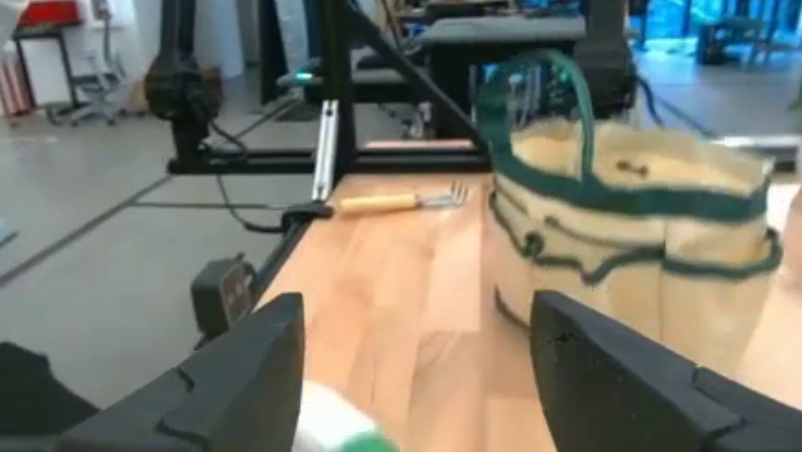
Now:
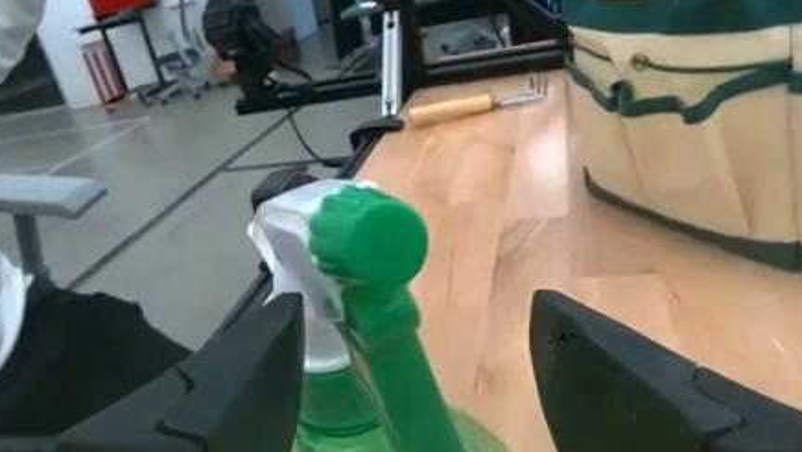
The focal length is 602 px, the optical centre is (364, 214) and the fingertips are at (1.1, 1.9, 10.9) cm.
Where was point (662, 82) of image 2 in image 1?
[567, 243]
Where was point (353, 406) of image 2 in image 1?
out of view
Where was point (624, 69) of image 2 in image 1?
[537, 223]
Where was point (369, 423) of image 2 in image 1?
out of view
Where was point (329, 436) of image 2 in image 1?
out of view
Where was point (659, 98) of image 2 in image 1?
[563, 257]
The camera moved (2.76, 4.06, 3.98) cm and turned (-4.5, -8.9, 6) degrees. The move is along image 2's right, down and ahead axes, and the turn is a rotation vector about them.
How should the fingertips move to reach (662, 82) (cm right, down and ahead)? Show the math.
Same point in image 1: (567, 243)
Lens distortion: small
With the camera's turn undone = (567, 243) rotated by (4.5, 8.9, -6) degrees = (677, 168)
Parallax in y = 168 - 82 = 86 px
Pixels from centre = 168 - 214 = -46 px
Depth = (focal length * move down - pixels from centre * move ahead) / parallax = (602 * 4.06 - (-46) * 3.98) / 86 = (2444.12 - (-183.08)) / 86 = 2627.2 / 86 = 30.5 cm
Right of the camera ≈ 15.2 cm
Down from the camera ≈ -6.8 cm
From the fingertips = (right, down, depth) - fingertips = (15.2, -6.8, 30.5) - (1.1, 1.9, 10.9) = (14.1, -8.7, 19.6) cm
Would the fingertips close on that exact spot? no
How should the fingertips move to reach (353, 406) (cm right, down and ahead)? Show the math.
Same point in image 1: out of view, so can't triangulate
Depth ≈ 14.0 cm
Right of the camera = (x - centre x) * depth / focal length = (353 - 364) * 14.0 / 602 = -0.3 cm
Down from the camera = (y - centre y) * depth / focal length = (406 - 214) * 14.0 / 602 = 4.5 cm
From the fingertips = (right, down, depth) - fingertips = (-0.3, 4.5, 14.0) - (1.1, 1.9, 10.9) = (-1.4, 2.6, 3.1) cm
Would the fingertips close on that exact spot? no
